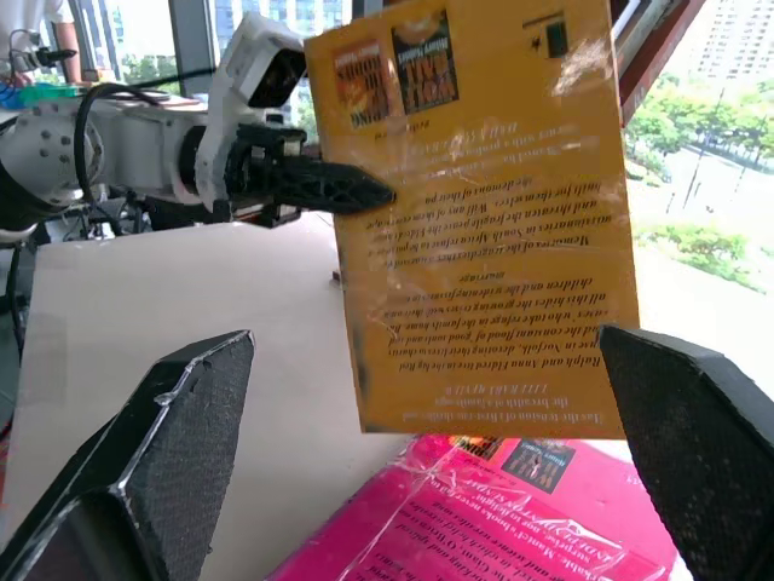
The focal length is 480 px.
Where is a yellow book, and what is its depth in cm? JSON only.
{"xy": [485, 281], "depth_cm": 23.1}
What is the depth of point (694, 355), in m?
0.073
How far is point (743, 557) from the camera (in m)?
0.063
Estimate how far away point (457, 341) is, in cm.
24.3
